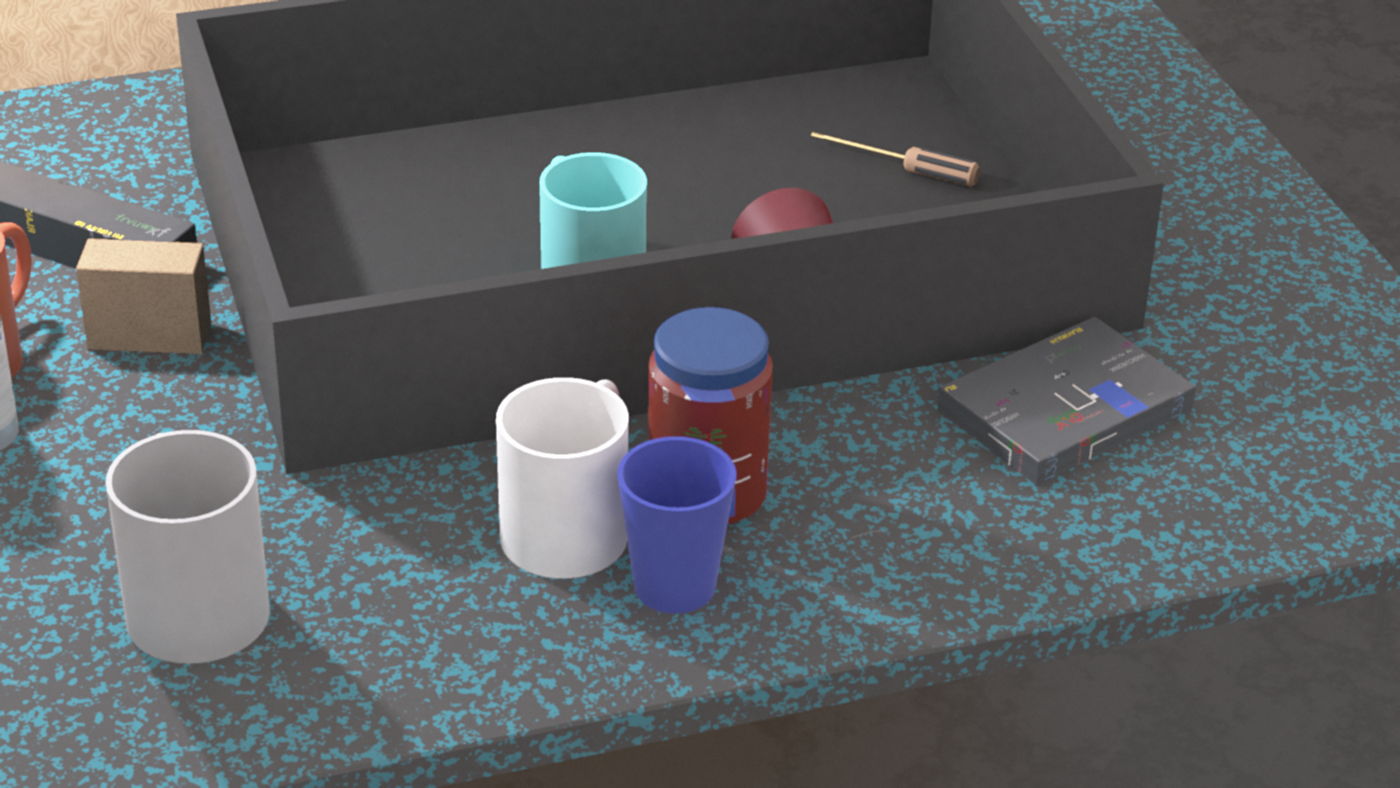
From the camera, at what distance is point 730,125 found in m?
2.127

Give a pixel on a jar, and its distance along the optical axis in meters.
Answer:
(716, 393), 1.681 meters

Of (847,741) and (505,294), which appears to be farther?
(847,741)

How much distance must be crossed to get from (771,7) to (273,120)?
393 millimetres

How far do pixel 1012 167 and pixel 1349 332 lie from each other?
294 mm

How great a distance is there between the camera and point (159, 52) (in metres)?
2.338

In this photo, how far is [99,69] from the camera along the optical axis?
233.0 cm

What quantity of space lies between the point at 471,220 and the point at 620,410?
37.0 centimetres

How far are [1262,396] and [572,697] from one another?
54.5cm

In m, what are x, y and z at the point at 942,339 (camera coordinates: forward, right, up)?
(1.879, 0.164, 0.037)

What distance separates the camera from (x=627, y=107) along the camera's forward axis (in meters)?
2.145

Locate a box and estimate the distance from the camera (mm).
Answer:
(144, 296), 1856 mm

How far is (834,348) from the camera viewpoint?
6.088 feet

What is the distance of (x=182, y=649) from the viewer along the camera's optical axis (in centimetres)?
163.2

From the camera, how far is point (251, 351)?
1874 mm

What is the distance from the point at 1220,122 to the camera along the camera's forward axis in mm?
2150

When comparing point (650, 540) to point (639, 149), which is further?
point (639, 149)

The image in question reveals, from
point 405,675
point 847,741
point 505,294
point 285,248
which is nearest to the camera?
point 405,675

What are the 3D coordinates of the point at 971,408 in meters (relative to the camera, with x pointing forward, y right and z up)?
(1.817, 0.178, -0.009)
